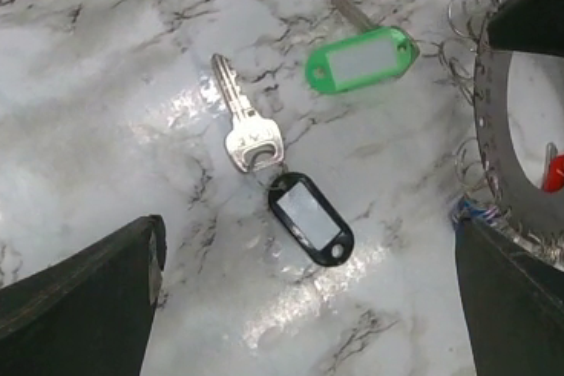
**To land on the stiff silver key seen at <253, 145>, should the green-tagged key seen at <371, 57> move up or down on screen?**
Down.

**Which side of the image would the stiff silver key seen at <253, 145> move toward on its way to the green-tagged key seen at <371, 57>, the left or the right?**
Right.

